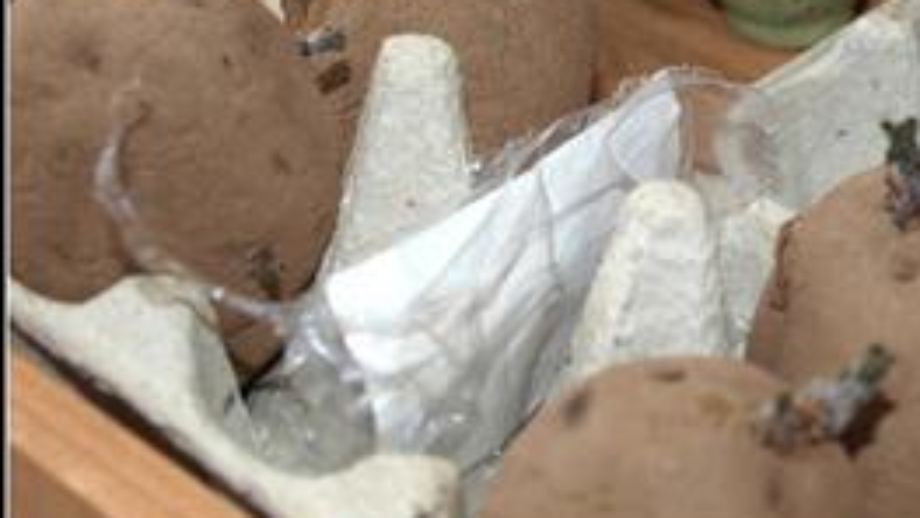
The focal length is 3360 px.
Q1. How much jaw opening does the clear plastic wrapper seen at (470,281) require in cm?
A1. 8.2

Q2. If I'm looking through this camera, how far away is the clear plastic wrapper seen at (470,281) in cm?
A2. 54.1

